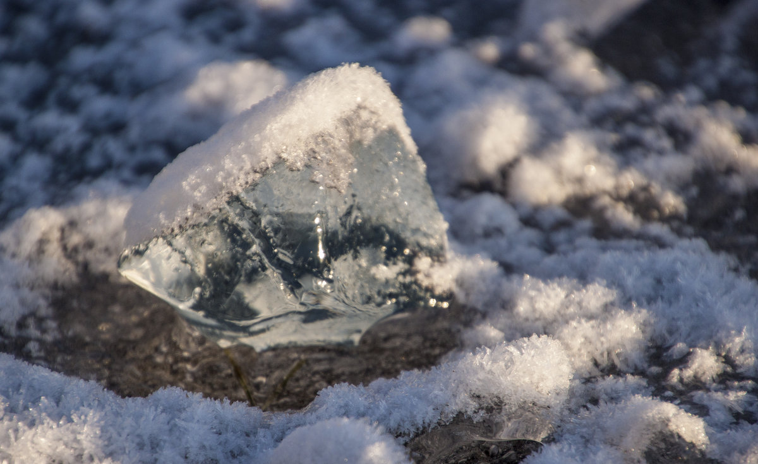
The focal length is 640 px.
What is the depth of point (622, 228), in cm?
24.2
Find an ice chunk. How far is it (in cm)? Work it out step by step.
Location: (292, 218)
Endpoints: (141, 286), (421, 163)
Apparent span = sqrt((421 - 141)**2 + (286 - 163)**2) = 306 px
Physical span ~ 9.5 cm
Distance = focal length * physical span / apparent span = 640 * 9.5 / 306 = 19.9 cm
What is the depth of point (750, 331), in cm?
19.2
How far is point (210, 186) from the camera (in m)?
0.188
